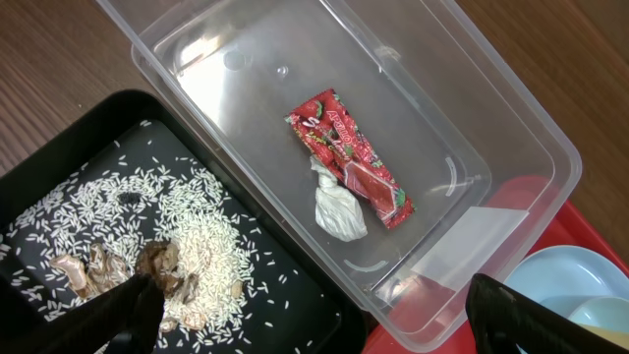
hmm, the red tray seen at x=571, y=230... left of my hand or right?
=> Right.
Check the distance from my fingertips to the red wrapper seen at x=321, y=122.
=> About 202 millimeters.
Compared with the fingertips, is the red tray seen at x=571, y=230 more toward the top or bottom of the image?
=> Top.
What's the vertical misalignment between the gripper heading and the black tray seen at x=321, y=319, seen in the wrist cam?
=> 160 millimeters down.
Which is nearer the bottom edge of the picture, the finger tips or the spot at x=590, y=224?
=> The finger tips.
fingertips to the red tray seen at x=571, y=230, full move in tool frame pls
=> 266 millimeters right; 121 millimeters down; 200 millimeters forward.
